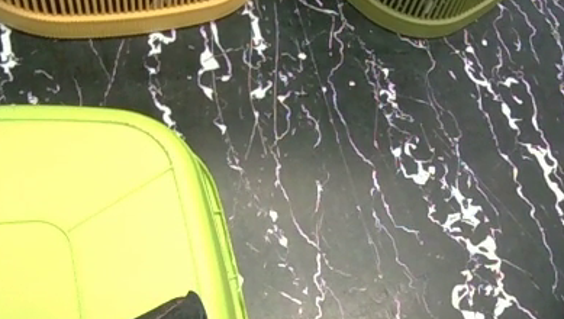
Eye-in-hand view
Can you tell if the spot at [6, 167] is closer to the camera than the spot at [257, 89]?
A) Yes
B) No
A
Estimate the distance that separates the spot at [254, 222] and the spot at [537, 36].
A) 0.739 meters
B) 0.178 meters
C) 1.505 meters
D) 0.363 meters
D
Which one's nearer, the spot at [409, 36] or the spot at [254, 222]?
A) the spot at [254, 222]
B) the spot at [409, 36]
A
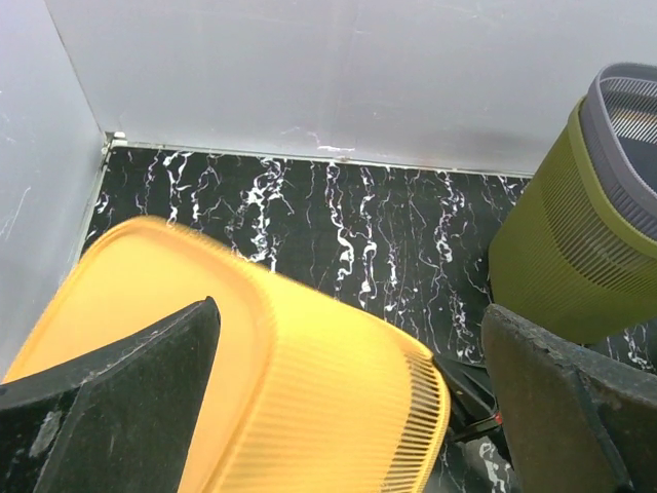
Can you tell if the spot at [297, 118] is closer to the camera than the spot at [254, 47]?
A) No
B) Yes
A
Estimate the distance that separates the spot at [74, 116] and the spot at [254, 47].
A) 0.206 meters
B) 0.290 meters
B
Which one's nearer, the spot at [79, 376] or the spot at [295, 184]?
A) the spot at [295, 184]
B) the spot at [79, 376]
B
